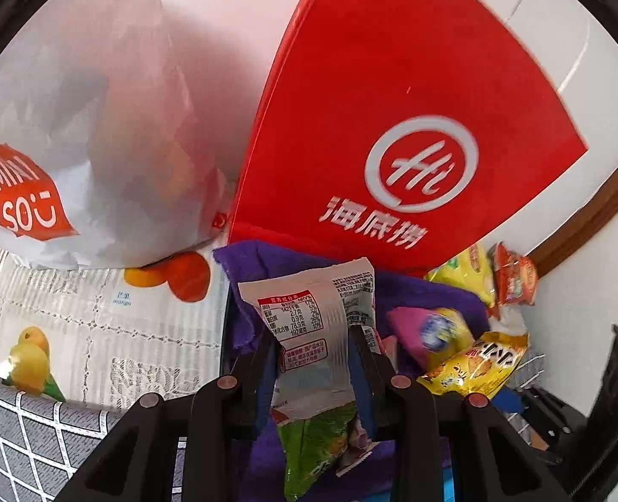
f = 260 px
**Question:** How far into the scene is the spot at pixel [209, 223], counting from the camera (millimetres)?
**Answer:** Maybe 228 mm.

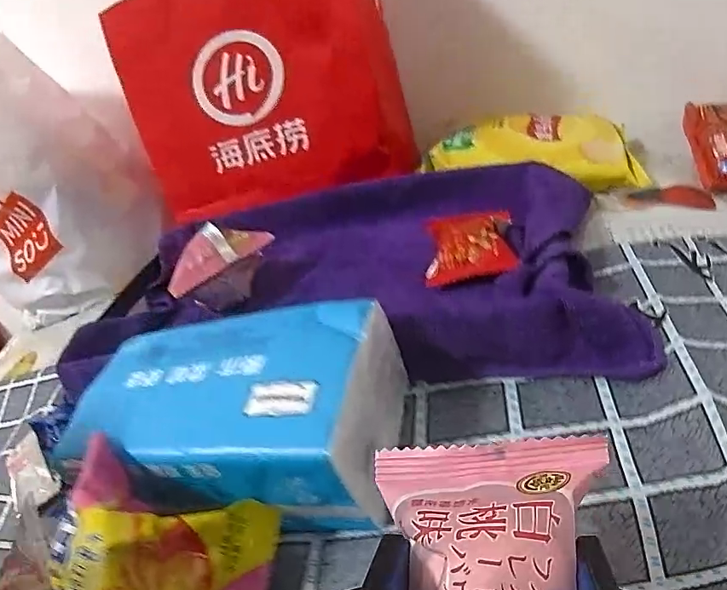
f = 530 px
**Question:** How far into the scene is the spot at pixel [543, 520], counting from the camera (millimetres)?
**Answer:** Maybe 98 mm.

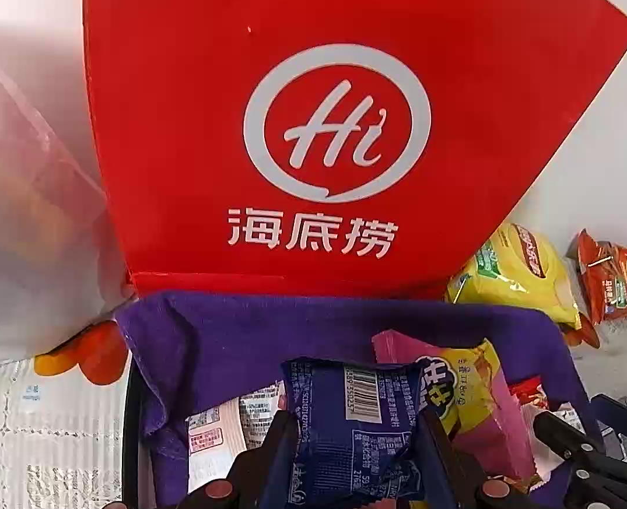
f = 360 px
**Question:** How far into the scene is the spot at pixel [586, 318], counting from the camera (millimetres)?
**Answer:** Maybe 347 mm.

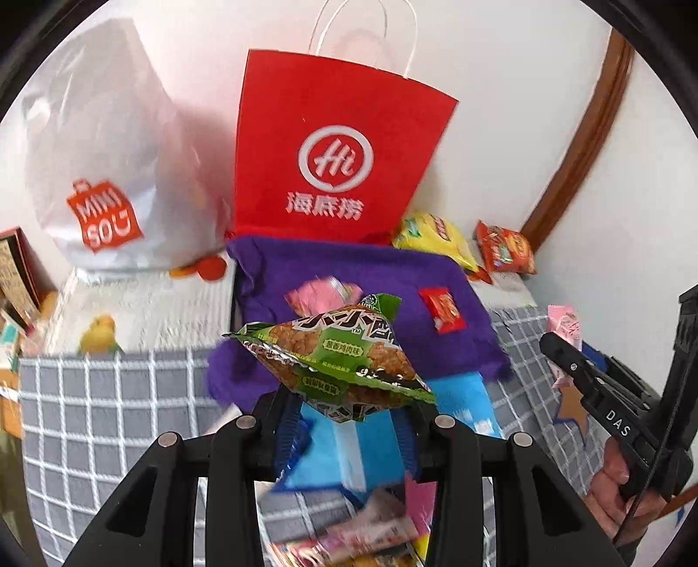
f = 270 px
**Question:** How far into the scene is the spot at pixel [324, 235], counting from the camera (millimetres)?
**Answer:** Maybe 355 mm.

